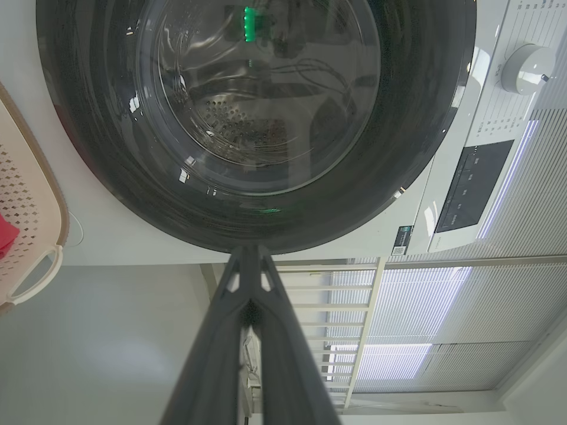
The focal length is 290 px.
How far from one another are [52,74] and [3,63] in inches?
3.79

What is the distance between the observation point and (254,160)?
0.44 m

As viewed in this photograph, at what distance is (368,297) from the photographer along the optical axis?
69.96 inches

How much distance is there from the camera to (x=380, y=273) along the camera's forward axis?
1.65m

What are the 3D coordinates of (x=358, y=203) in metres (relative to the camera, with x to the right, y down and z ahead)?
(0.100, -0.012, 0.408)

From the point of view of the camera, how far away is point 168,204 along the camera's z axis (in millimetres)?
406

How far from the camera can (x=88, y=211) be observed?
44.9 centimetres

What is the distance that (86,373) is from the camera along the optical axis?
2.127 ft

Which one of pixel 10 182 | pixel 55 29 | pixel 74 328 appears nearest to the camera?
pixel 55 29

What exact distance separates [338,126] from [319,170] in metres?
0.07

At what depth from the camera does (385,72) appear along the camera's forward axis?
0.34m

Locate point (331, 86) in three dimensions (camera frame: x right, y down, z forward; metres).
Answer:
(0.063, -0.166, 0.385)

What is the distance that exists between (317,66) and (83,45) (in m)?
0.28

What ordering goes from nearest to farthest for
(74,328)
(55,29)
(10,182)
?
(55,29) < (10,182) < (74,328)

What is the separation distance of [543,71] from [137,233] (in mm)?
589

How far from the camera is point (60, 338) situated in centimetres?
56.7

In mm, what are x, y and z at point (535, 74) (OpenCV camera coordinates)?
(273, -149, 326)

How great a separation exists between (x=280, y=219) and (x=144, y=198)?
200 mm

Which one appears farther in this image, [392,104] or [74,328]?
[74,328]

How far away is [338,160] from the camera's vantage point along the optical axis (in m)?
0.41

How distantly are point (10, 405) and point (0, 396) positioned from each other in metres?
0.03

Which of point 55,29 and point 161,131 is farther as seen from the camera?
point 161,131

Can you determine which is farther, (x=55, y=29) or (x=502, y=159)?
(x=502, y=159)
